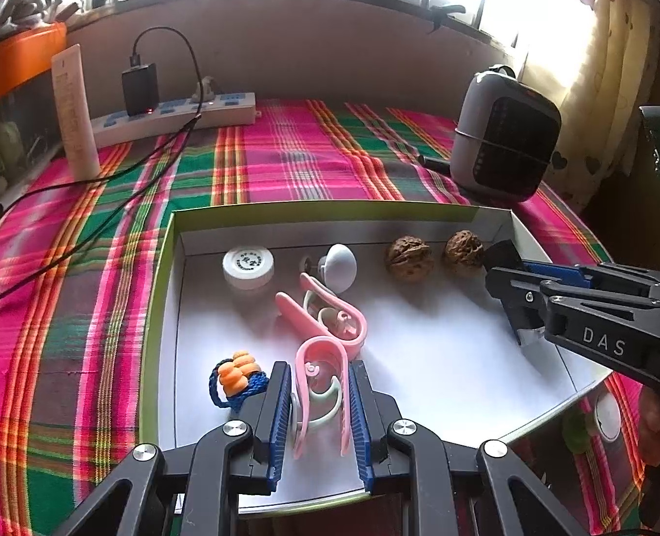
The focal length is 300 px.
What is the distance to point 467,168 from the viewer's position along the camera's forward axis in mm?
264

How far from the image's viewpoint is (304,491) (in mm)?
96

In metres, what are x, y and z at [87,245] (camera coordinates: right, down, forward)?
(-0.176, -0.021, 0.168)

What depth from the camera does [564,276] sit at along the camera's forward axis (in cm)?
14.4

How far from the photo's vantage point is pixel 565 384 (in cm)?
14.3

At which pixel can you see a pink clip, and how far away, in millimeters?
[319,358], 122 millimeters

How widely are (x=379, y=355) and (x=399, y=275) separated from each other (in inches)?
1.98

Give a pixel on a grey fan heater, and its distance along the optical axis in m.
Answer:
(505,150), 0.242 m

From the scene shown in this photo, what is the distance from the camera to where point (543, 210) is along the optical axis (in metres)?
0.314

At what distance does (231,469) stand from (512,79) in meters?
0.341

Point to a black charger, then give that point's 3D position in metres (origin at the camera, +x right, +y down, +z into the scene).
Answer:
(141, 89), at (-0.231, -0.232, 0.273)

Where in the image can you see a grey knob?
(339,264)

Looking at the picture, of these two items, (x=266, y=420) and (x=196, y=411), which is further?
(x=196, y=411)

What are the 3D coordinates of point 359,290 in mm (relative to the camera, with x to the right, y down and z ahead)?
(17, 13, 171)

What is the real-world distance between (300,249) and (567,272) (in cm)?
16.9

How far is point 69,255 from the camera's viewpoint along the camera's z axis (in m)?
0.156

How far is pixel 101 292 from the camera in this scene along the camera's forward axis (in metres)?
0.145

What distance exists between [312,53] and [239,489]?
55.9 centimetres

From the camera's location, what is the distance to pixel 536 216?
294 millimetres

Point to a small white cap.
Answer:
(608,413)

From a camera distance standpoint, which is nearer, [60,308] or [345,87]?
[60,308]

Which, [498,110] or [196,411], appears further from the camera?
[498,110]

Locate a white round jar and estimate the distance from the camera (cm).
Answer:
[248, 268], 14.7 cm
